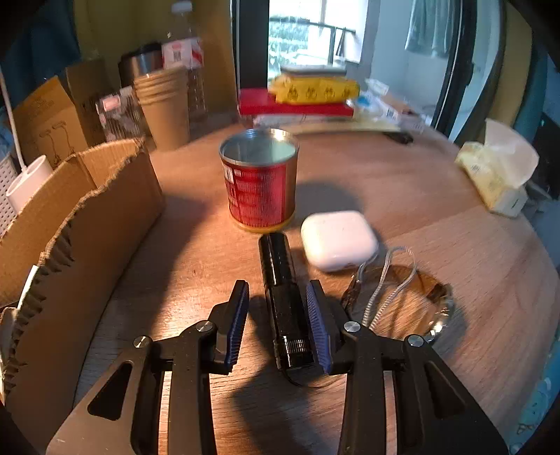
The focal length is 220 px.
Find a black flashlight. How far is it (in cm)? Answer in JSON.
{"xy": [288, 320], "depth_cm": 10.2}
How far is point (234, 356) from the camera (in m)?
0.070
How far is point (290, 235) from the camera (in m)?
0.167
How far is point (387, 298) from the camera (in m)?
0.129
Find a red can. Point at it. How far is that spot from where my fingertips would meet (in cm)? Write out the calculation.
Where the fingertips would meet: pixel (278, 287), depth ≈ 12.9 cm
Red can: pixel (259, 160), depth ≈ 13.1 cm
Forward = object depth − fingertip depth = 13.1 − 12.9 = 0.2 cm
Right of the fingertips ≈ -1.2 cm
Down from the fingertips ≈ -7.9 cm
Distance = √(forward² + right² + down²) = √(0.2² + (-1.2)² + (-7.9)²) = 8.0 cm
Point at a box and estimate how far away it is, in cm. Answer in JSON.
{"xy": [109, 188], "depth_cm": 10.5}
